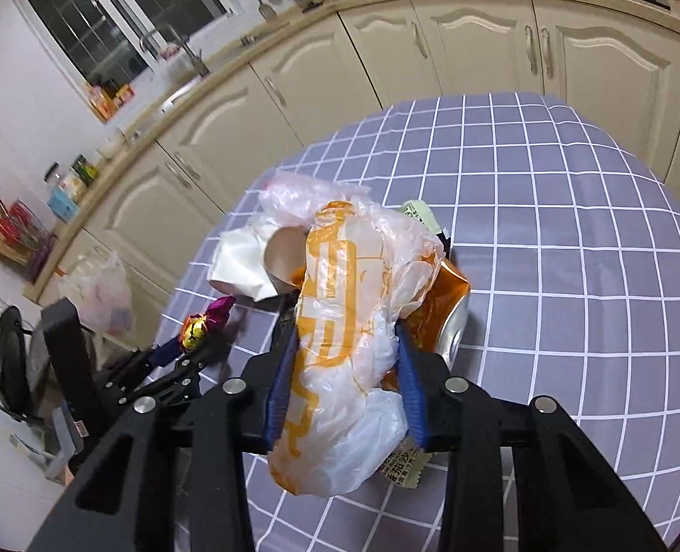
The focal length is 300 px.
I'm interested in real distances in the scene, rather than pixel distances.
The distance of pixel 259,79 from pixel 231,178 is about 39.8 cm.
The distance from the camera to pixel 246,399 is 7.8 cm.
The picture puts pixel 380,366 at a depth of 10.6 cm.
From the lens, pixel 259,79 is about 90.5 cm away.
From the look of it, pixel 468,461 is 5.3 cm from the camera.
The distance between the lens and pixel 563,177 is 19.3 cm.
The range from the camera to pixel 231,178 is 107.2 cm.
